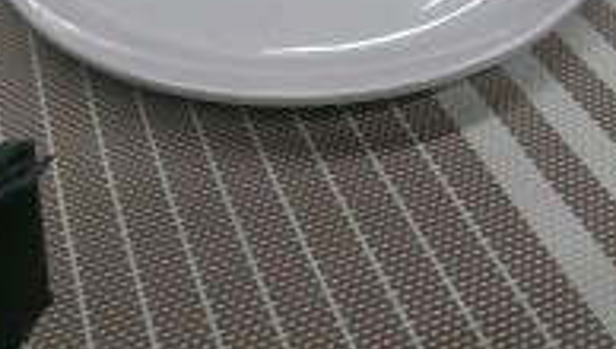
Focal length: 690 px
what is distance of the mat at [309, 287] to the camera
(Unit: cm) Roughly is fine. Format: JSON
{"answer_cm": 15}
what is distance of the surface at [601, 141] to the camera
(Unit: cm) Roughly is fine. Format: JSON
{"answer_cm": 18}
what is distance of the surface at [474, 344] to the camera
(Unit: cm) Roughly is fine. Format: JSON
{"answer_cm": 15}
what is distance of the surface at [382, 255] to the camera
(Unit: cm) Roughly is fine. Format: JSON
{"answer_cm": 16}
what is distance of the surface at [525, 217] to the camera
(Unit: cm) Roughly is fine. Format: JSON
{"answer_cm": 17}
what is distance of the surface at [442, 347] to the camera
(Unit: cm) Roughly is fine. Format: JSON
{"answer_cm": 15}
